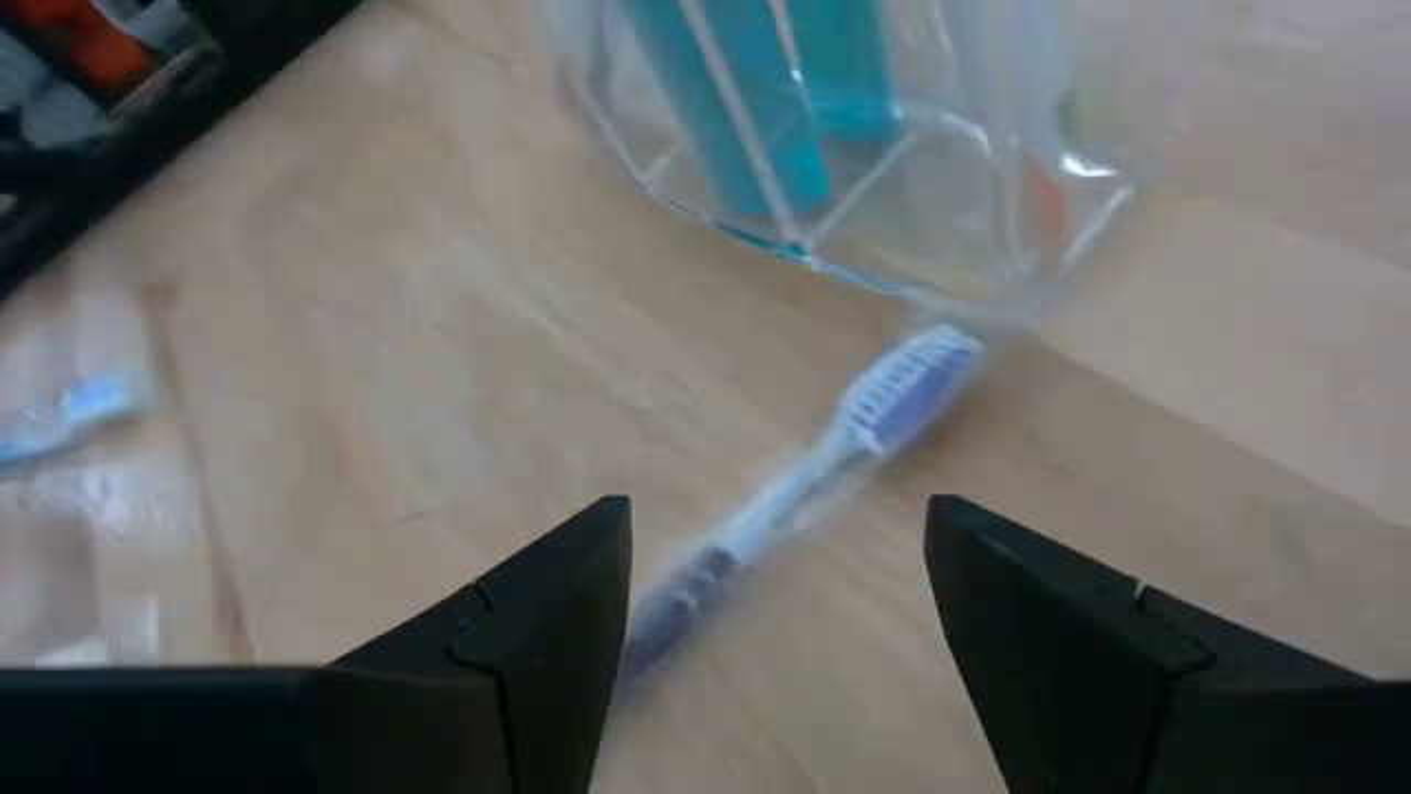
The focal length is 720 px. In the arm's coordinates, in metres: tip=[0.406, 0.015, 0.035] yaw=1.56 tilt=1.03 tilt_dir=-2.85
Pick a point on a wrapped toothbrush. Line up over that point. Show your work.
Wrapped toothbrush: pixel (785, 506)
Going straight down, the gripper lands at: (847, 594)
Gap right in the image ≈ -0.010 m
Gap up in the image ≈ 0.020 m
Image right, in the arm's axes = (cos(yaw), sin(yaw)) = (cos(1.56), sin(1.56)) = (0.011, 1.000)
Image up, in the arm's axes = (-sin(yaw), cos(yaw)) = (-1.000, 0.011)
Move = gap right * image right + gap up * image up = -0.010 * (0.011, 1.000) + 0.020 * (-1.000, 0.011) = (-0.020, -0.010) m
Goal = tip + move = (0.406, 0.015) + (-0.020, -0.010) = (0.386, 0.005) m
Length of the move = sqrt((-0.020)^2 + (-0.010)^2) = 0.022 m
Lined up already (within 0.02 m)? 0.022 >= 0.02, so no
